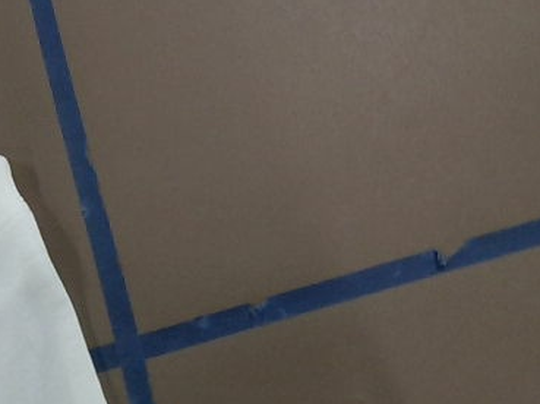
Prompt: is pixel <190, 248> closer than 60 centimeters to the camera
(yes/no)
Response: Yes.

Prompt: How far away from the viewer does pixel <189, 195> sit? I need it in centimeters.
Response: Roughly 27.8 centimeters.

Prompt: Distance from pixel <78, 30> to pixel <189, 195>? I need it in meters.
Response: Roughly 0.094 meters.

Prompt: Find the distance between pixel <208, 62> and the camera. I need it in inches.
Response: Roughly 11.5 inches.

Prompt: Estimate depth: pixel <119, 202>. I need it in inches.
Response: Roughly 11.0 inches.

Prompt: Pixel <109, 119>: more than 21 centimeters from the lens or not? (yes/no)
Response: Yes.

